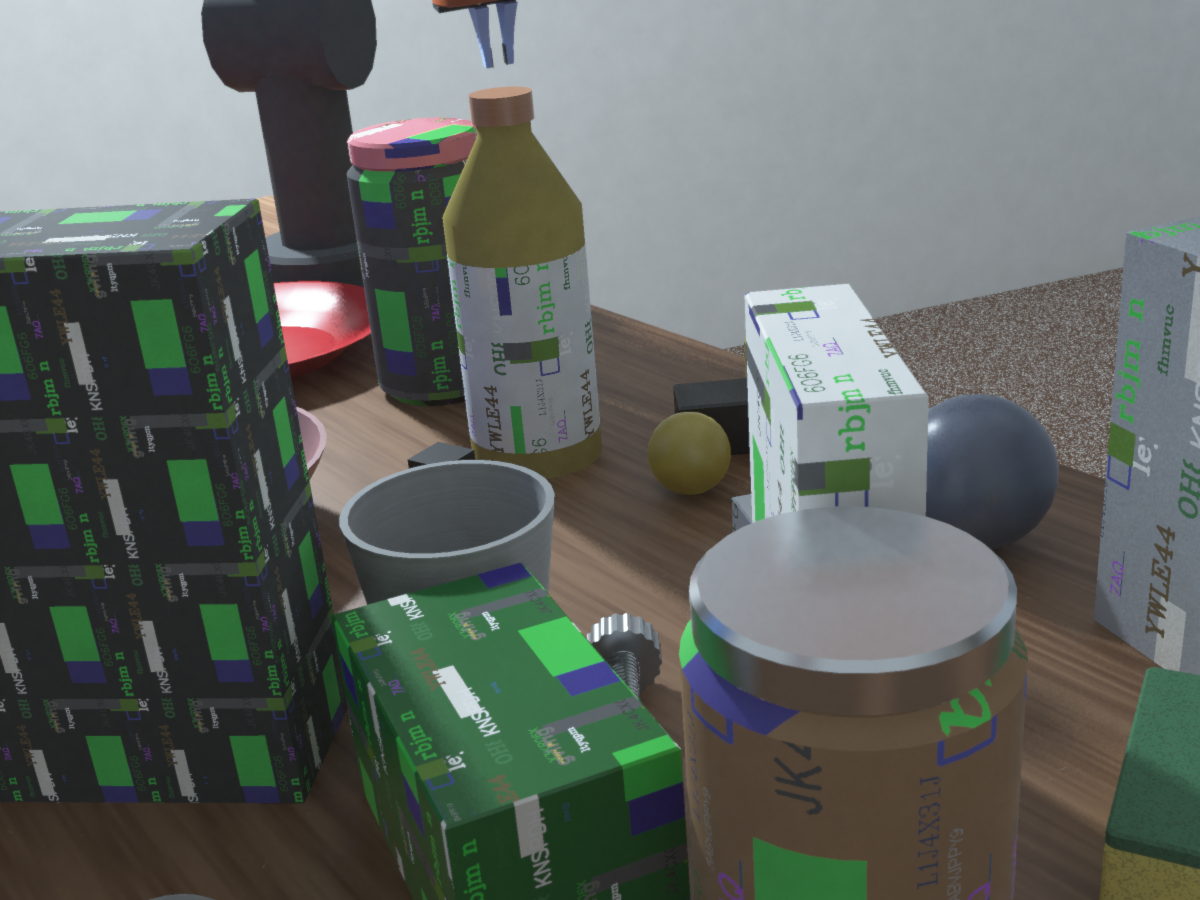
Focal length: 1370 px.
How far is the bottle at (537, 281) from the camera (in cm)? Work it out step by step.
Real size: about 6.7 cm
Opposite edges: (451, 289), (587, 277)
Apparent size = sqrt((587 - 451)^2 + (289 - 277)^2) = 137 px
Depth = focal length * real size / apparent size = 1370 * 6.7 / 137 = 67.0 cm
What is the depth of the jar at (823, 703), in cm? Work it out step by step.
Real size: about 8.0 cm
Opposite edges: (682, 703), (1024, 703)
Apparent size = 1024 - 682 = 342 px
Depth = focal length * real size / apparent size = 1370 * 8.0 / 342 = 32.0 cm
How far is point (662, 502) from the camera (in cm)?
65.6
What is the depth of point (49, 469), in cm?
42.2
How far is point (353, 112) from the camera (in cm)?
289.4
